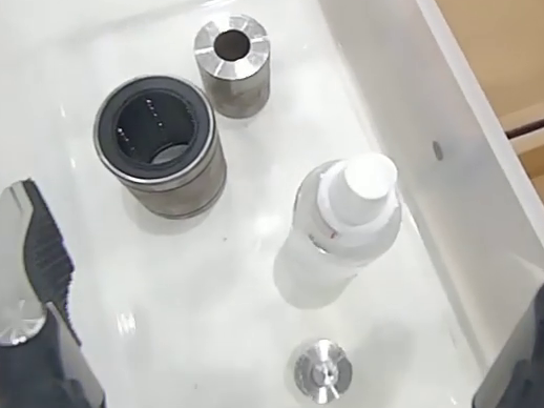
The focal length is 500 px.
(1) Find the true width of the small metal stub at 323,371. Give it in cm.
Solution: Approximately 2.9cm.
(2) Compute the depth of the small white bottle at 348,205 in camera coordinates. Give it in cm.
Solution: 14.5cm or so.
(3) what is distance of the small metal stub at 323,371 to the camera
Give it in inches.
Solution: The small metal stub at 323,371 sits about 9.8in away.
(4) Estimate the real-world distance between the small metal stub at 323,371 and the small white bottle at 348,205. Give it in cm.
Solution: About 14.1cm apart.
